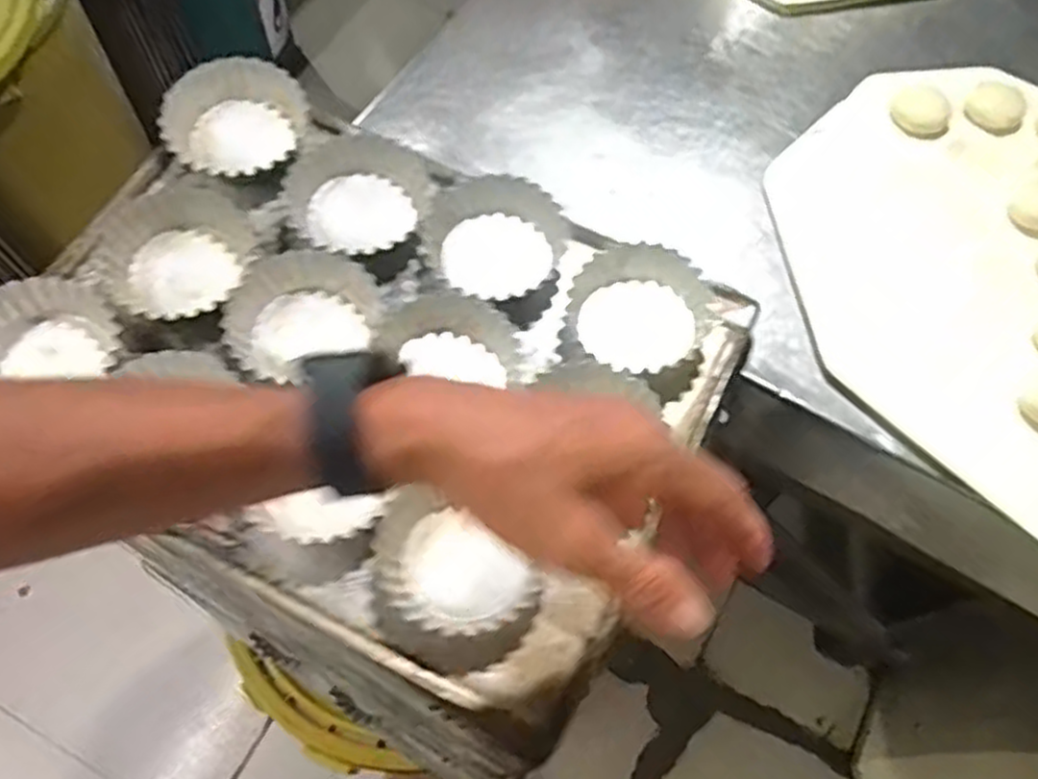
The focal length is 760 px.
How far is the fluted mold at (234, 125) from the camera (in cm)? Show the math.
Opposite edges: (157, 120), (312, 120)
True size ≈ 11.5 cm
Apparent size = 312 - 157 = 155 px
Distance from the camera = focal length · true size / apparent size = 760 · 11.5 / 155 = 56.4 cm
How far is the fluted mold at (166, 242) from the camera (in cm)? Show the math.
Opposite edges: (227, 195), (129, 313)
True size ≈ 10.8 cm
Apparent size = √((227 - 129)² + (313 - 195)²) = 153 px
Distance from the camera = focal length · true size / apparent size = 760 · 10.8 / 153 = 53.6 cm
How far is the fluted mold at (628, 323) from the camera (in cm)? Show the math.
Opposite edges: (568, 294), (701, 356)
True size ≈ 10.1 cm
Apparent size = √((701 - 568)² + (356 - 294)²) = 147 px
Distance from the camera = focal length · true size / apparent size = 760 · 10.1 / 147 = 52.2 cm
